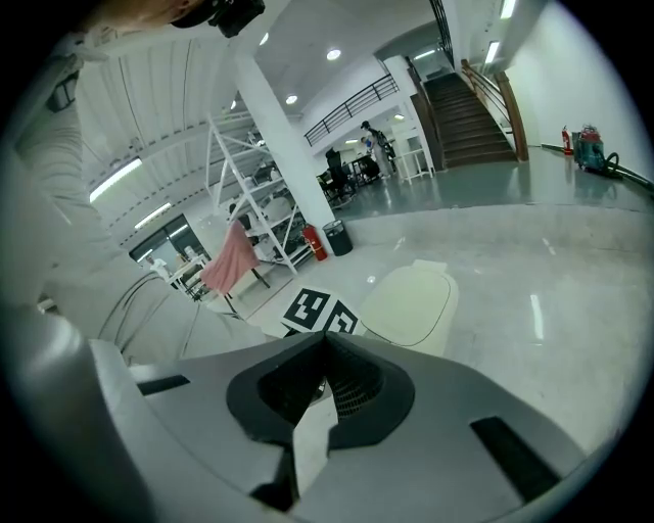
From this vantage point, how far off is point (421, 163)?
Roughly 7.6 feet

Depth to point (436, 299), please.
Roughly 1.0 feet

how far away is point (289, 284) from the camera in this shot
Roughly 5.2 feet

In terms of depth, which comes first from the camera: point (400, 276) or point (360, 205)?
Point (400, 276)

Which of point (299, 203) and point (202, 291) is the camera farther from?
Point (202, 291)

